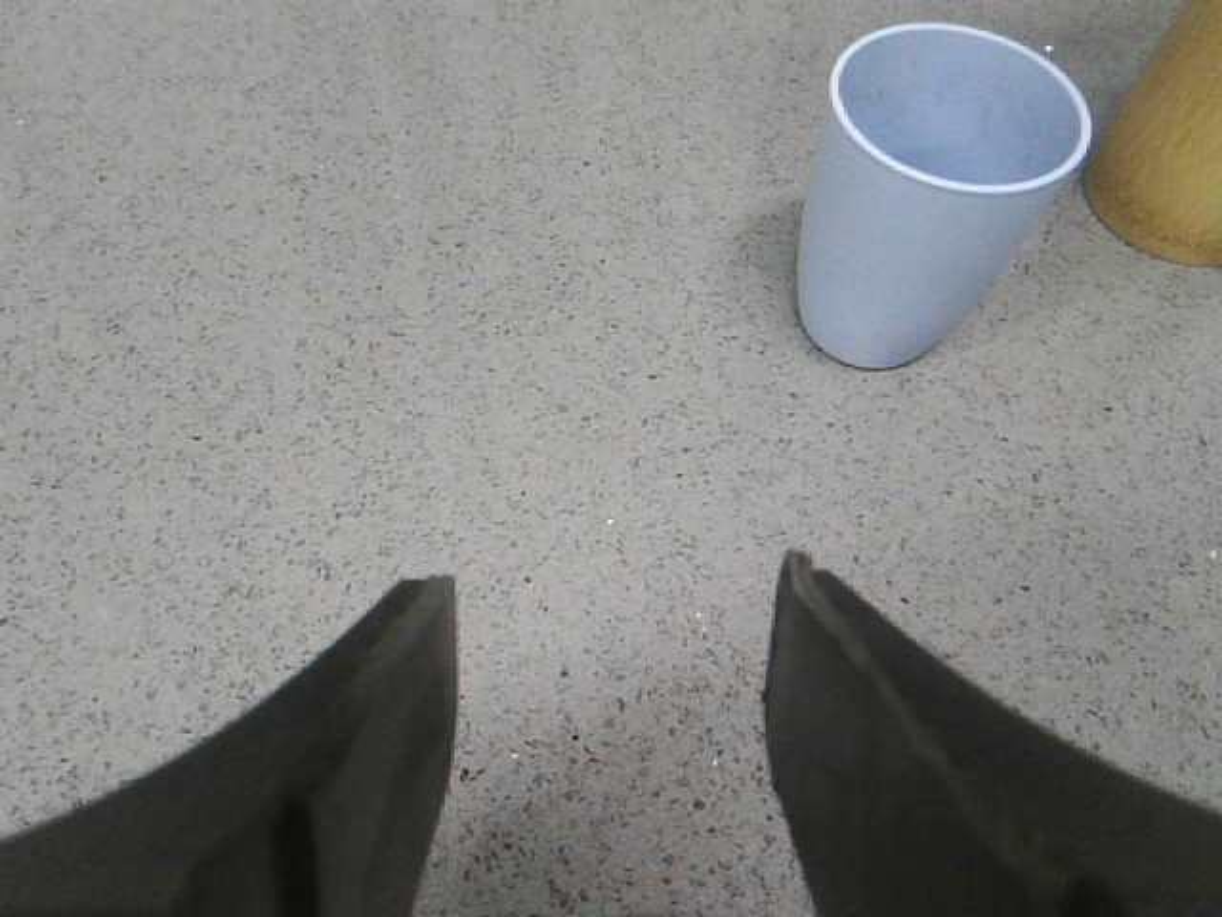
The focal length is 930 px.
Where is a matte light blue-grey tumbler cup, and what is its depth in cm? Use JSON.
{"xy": [957, 134], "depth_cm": 33.2}
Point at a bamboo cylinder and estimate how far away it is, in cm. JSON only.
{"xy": [1152, 182], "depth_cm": 38.3}
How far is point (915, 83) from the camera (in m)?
0.320
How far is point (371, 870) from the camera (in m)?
0.086
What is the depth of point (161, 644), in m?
0.290
